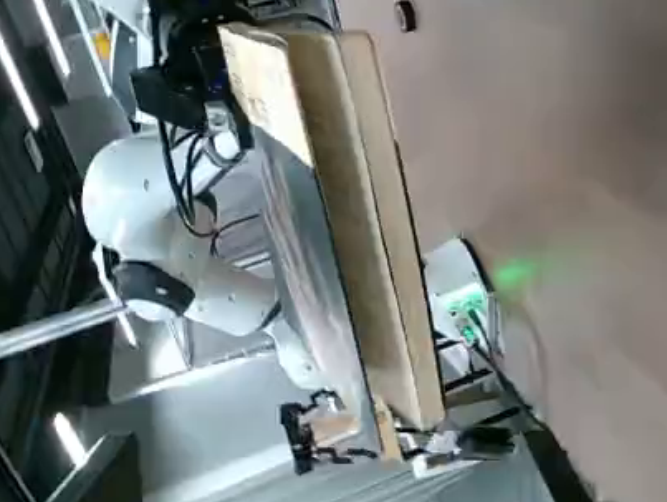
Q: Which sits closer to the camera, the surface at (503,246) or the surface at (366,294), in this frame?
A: The surface at (366,294) is closer to the camera.
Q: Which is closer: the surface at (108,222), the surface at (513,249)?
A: Going with the surface at (108,222).
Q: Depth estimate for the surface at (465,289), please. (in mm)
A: About 1166 millimeters from the camera.
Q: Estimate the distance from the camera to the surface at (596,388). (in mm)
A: Depth: 878 millimeters.
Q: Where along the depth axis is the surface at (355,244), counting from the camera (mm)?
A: Roughly 279 millimeters.
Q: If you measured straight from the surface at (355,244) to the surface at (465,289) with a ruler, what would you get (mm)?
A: Roughly 920 millimeters.
